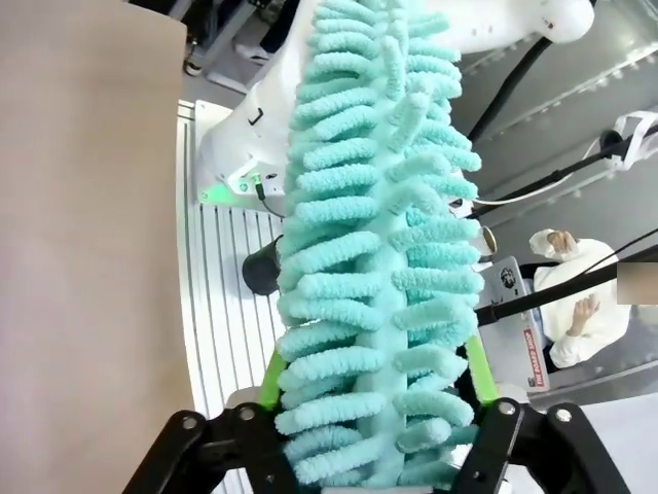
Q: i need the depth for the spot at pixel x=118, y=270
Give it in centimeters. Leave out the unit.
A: 37.0
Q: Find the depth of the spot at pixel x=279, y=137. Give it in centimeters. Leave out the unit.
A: 56.1
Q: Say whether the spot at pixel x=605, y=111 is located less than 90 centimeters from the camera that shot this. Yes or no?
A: No
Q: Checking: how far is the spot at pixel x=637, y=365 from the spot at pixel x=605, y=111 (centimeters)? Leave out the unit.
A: 199.5
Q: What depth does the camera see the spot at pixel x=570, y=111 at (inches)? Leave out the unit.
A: 73.8
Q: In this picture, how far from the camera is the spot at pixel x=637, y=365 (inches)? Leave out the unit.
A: 85.0
